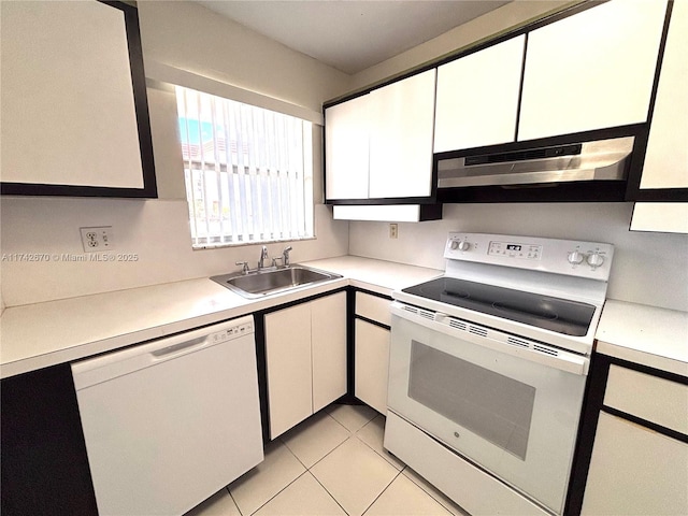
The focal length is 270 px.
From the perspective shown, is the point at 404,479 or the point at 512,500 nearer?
the point at 512,500

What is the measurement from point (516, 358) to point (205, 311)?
1.26 meters

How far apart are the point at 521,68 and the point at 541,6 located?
0.56m

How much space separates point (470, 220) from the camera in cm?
173

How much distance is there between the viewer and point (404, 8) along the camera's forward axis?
152cm

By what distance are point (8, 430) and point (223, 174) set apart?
1.40m

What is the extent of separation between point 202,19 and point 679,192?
2313 millimetres

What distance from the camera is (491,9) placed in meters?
1.53

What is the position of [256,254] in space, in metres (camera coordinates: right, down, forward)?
(-0.62, -0.03, 1.93)

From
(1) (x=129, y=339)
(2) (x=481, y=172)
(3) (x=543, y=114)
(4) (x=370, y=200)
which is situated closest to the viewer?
(1) (x=129, y=339)

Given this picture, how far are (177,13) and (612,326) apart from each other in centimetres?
249

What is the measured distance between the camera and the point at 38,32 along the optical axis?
943 mm

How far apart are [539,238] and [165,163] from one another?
2.05 m

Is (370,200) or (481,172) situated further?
(370,200)

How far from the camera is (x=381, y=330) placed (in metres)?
1.60

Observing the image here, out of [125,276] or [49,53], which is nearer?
[49,53]

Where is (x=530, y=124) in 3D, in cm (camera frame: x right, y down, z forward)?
(80, -58, 118)

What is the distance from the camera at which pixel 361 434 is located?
172 centimetres

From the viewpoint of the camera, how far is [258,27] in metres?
1.70

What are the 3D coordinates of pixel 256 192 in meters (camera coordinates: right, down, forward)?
(-0.61, -0.45, 1.90)

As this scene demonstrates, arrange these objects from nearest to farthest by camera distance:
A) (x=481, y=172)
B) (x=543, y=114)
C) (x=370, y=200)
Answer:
1. (x=543, y=114)
2. (x=481, y=172)
3. (x=370, y=200)

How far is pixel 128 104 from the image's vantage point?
1146 mm

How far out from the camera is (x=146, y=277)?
1.50 meters
